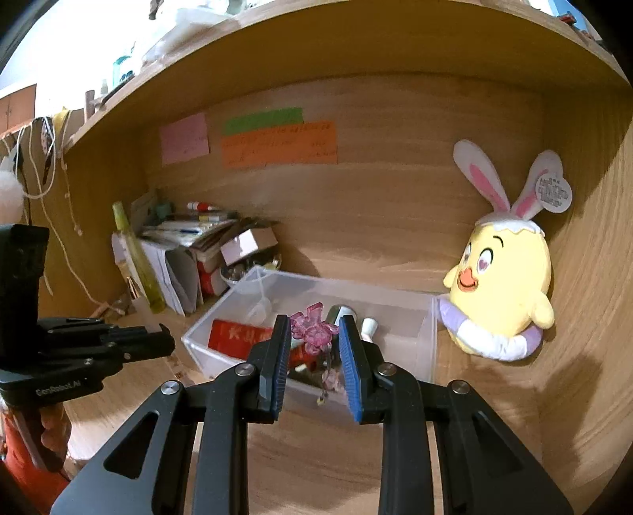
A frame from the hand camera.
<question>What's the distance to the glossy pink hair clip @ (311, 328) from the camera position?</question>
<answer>12.6 centimeters</answer>
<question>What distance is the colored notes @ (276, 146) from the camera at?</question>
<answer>35.7 centimeters</answer>
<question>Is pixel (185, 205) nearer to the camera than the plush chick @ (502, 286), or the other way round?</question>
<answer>the plush chick @ (502, 286)</answer>
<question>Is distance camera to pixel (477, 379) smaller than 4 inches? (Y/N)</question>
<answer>N</answer>
